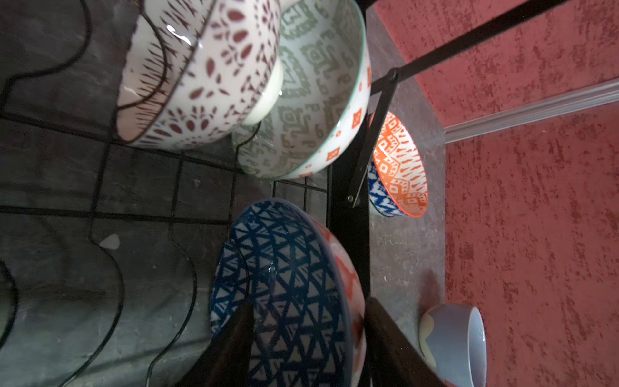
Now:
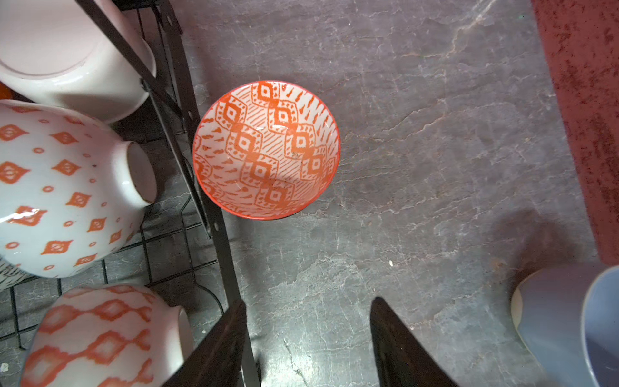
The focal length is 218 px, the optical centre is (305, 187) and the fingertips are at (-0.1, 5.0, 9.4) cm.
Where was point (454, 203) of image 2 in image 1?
[411, 251]
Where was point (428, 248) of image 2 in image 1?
[399, 275]
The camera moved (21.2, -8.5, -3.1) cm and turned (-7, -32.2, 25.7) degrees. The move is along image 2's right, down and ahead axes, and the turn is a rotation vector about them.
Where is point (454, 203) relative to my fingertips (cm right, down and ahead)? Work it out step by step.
In image 1: (411, 251)
Lens distortion: small
With the camera's turn undone = (411, 251) rotated by (7, 32.2, -25.7) degrees = (677, 129)
Disparity in x = 677 - 454 = 223 px
Pixels from centre = 677 - 305 = 372 px
Depth = (focal length * move right - pixels from centre * move ahead) / disparity = (218 * 21.2 - 372 * (-3.1)) / 223 = (4621.6 - (-1153.2)) / 223 = 5774.8 / 223 = 25.9 cm
Right of the camera ~ 17.7 cm
Down from the camera ~ 1.7 cm
Offset = (right, down, depth) - fingertips = (17.7, 1.7, 25.9) - (-0.1, 5.0, 9.4) = (17.8, -3.3, 16.5) cm
Between the fingers? no
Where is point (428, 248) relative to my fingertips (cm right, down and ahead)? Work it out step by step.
In image 1: (399, 275)
Lens distortion: small
With the camera's turn undone = (399, 275) rotated by (7, 32.2, -25.7) degrees = (662, 175)
Disparity in x = 662 - 428 = 234 px
Pixels from centre = 662 - 305 = 357 px
Depth = (focal length * move right - pixels from centre * move ahead) / disparity = (218 * 21.2 - 357 * (-3.1)) / 234 = (4621.6 - (-1106.7)) / 234 = 5728.3 / 234 = 24.5 cm
Right of the camera ~ 13.8 cm
Down from the camera ~ 6.4 cm
Offset = (right, down, depth) - fingertips = (13.8, 6.4, 24.5) - (-0.1, 5.0, 9.4) = (13.9, 1.4, 15.1) cm
Between the fingers? no
